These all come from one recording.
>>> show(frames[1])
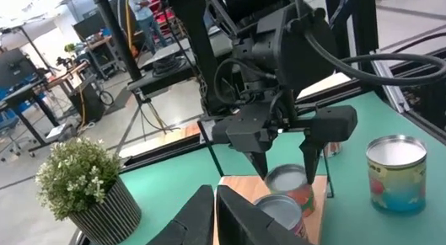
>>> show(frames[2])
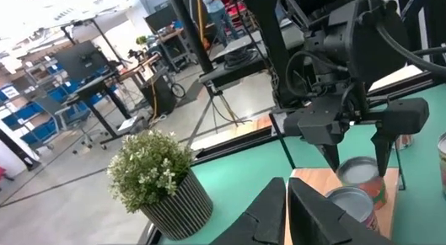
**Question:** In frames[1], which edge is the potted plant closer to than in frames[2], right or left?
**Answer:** left

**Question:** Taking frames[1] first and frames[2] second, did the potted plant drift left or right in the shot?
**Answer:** right

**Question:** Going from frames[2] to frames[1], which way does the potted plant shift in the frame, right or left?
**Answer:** left

